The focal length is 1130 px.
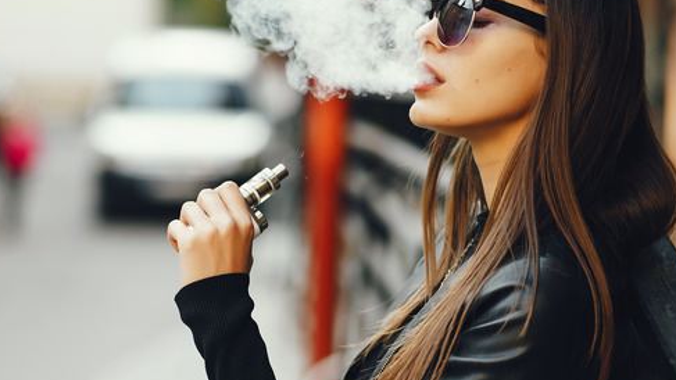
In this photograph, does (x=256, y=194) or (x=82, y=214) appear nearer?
(x=256, y=194)

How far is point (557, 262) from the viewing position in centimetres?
134

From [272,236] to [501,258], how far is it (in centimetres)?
1130

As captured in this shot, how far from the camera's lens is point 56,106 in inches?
1349

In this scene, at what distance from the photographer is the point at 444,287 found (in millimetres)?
1576

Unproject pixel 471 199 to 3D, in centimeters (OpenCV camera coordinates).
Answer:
(21, 1, 181)

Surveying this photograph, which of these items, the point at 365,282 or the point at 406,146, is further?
the point at 365,282

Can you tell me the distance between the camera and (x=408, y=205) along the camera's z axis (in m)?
3.94

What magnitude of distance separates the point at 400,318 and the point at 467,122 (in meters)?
0.31

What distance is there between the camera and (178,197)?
1338 cm

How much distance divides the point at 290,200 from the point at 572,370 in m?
9.07

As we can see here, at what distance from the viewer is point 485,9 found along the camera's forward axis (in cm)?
153

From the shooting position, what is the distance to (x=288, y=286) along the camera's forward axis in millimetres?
9337

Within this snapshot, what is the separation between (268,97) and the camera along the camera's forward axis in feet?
54.8

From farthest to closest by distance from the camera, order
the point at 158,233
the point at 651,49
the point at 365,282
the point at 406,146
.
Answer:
the point at 158,233
the point at 651,49
the point at 365,282
the point at 406,146

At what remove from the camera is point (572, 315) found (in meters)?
1.31

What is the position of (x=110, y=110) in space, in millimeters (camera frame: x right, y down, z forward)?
(-2800, -982, 13816)

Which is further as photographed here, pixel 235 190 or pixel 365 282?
pixel 365 282

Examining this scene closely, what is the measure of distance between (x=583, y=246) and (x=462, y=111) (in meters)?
0.30

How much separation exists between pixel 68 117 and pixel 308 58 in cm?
3270

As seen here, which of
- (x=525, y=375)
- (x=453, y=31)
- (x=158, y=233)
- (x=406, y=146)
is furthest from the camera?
(x=158, y=233)

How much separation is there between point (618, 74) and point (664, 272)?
0.87 ft

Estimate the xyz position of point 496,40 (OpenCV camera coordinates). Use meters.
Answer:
(0.21, -0.20, 1.53)
